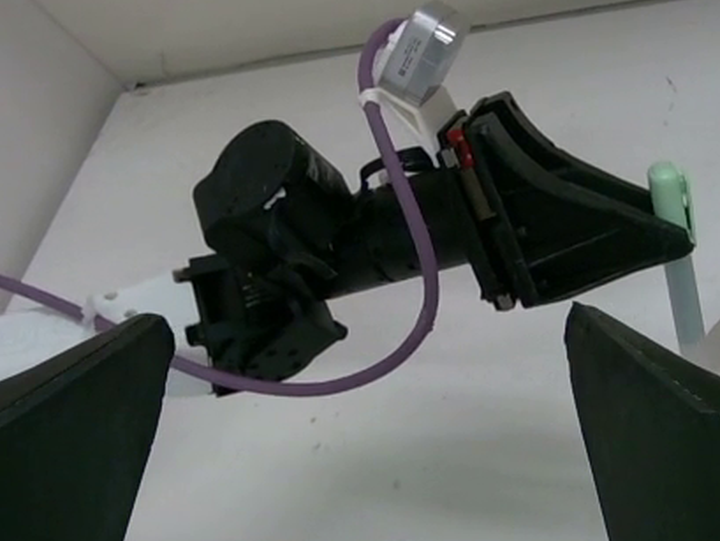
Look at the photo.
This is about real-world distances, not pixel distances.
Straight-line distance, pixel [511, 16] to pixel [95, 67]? I'd say 688 millimetres.
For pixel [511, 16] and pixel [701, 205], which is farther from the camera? I think pixel [511, 16].
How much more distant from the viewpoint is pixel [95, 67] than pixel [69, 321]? My estimate is 750 millimetres.
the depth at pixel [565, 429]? Close to 550 millimetres.
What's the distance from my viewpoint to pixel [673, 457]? I'd estimate 93 millimetres.
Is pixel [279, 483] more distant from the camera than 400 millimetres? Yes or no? Yes
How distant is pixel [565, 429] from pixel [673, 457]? ~483 millimetres
